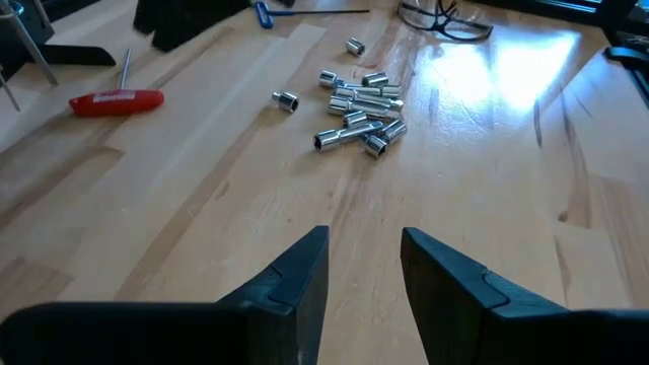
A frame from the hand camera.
<question>Which one is farther, camera-wise: pixel (437, 258) or pixel (247, 123)?</question>
<answer>pixel (247, 123)</answer>
<question>In three-dimensional space, how far apart are pixel (578, 169) and pixel (437, 258)? Roughly is fine. Don't use digits.</question>
<answer>thirty-one centimetres</answer>
<question>How far away does pixel (151, 216) sit from the point where this was shot? Roughly is fine. Don't use digits.</question>
<answer>twenty-four centimetres</answer>
<question>From where the camera is, is pixel (578, 169) the more distant one compared to pixel (508, 91)? Yes or no?</question>
<answer>no</answer>
<question>Distance of pixel (440, 183) relative to pixel (508, 91)? Roughly is fine. Don't use digits.</question>
<answer>nineteen centimetres</answer>
<question>Can you tell how far pixel (440, 183) is from the camera? Roughly is fine. Don't use digits.</question>
<answer>twenty-eight centimetres</answer>
<question>What's the camera's distance to pixel (619, 266)? Roughly is fine. Don't use digits.</question>
<answer>twenty-four centimetres</answer>
